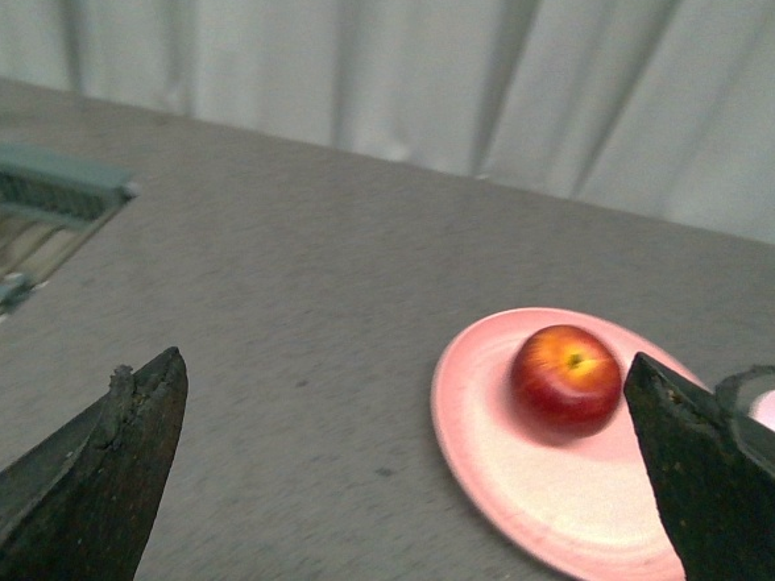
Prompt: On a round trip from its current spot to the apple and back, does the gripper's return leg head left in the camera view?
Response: Yes.

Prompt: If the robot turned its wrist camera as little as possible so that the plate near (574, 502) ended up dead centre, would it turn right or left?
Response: Right.

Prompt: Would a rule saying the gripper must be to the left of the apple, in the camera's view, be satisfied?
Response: Yes.

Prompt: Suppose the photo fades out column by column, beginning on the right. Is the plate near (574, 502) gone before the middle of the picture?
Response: Yes.

